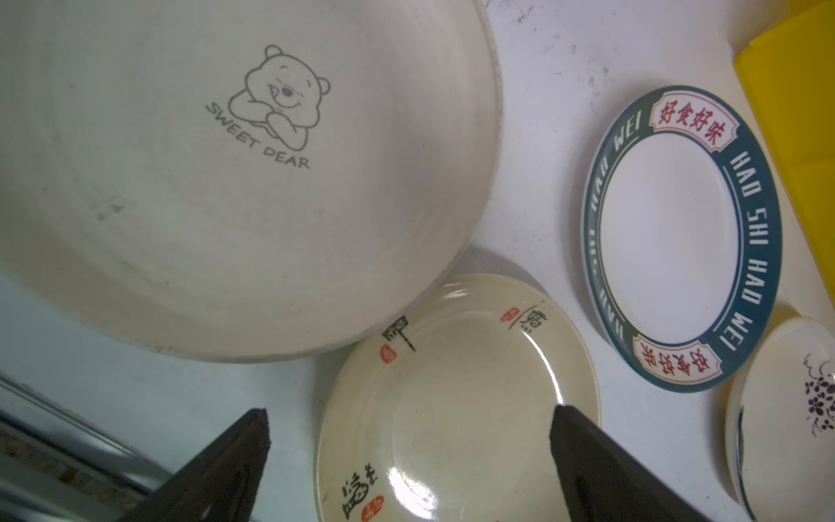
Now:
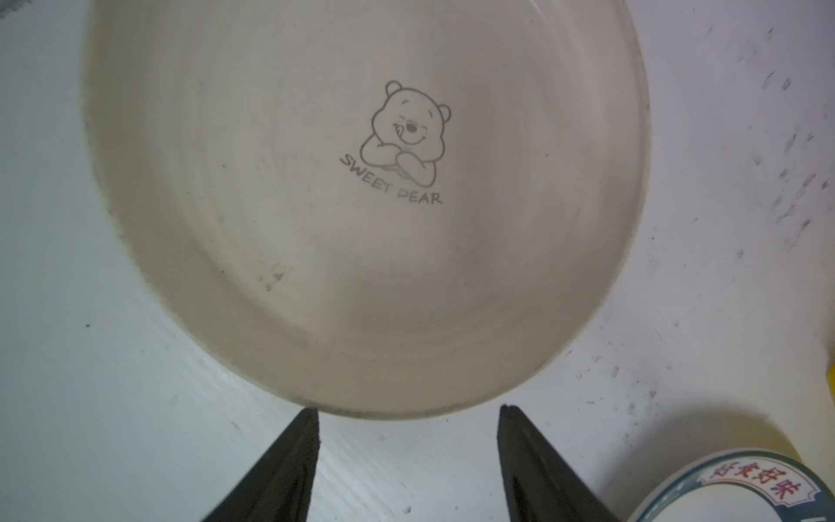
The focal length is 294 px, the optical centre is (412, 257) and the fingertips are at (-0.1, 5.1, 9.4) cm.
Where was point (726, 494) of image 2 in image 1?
[674, 143]
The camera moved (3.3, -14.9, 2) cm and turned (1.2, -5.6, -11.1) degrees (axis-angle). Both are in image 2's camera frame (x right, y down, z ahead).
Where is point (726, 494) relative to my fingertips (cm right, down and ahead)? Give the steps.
In image 1: (674, 143)
Lens distortion: small, but non-square pixels can throw off triangulation
Estimated depth ~ 15.8 cm
Right of the camera ~ 17.0 cm
Down from the camera ~ 12.0 cm
Offset = (right, down, depth) - fingertips = (17.0, 12.0, 15.8) - (-0.1, 5.1, 9.4) = (17.1, 6.9, 6.4) cm
Between the fingers? no
